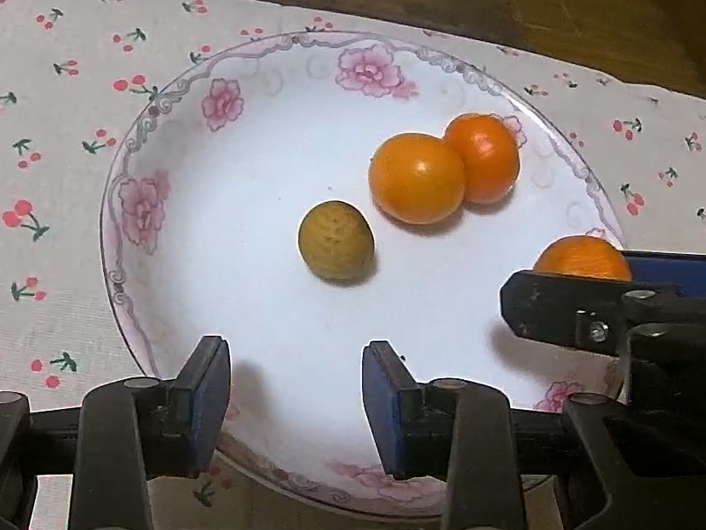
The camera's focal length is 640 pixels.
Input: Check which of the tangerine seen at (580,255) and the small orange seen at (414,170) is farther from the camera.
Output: small orange
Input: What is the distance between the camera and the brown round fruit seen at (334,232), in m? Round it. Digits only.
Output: 0.21
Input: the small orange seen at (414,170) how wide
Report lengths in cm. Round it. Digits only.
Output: 4
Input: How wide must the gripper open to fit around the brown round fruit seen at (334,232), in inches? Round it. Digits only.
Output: 1
